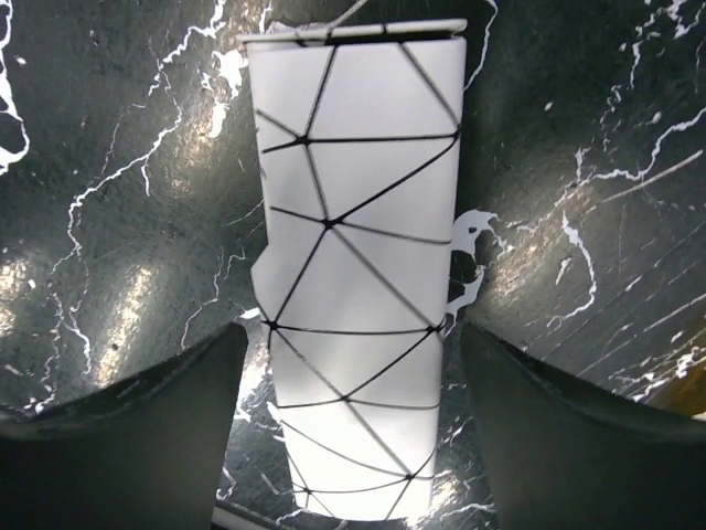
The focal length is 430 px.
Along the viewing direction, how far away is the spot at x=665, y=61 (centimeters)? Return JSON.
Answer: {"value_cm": 11.3}
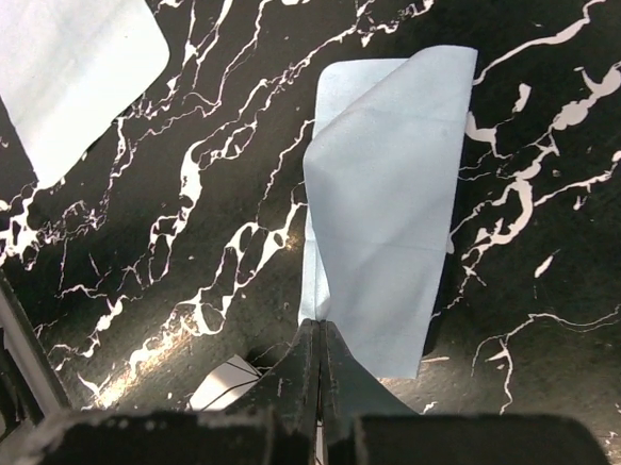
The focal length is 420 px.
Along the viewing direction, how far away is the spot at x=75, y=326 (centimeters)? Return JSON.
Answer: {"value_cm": 28.9}
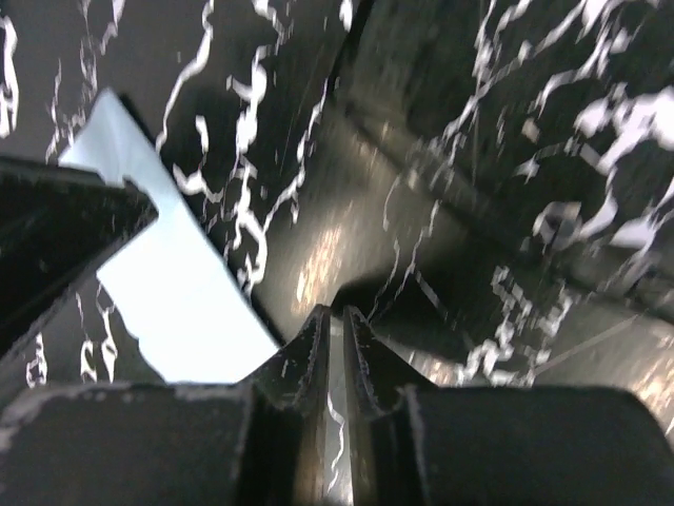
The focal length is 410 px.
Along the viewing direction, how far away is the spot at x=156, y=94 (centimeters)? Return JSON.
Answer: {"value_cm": 16.0}
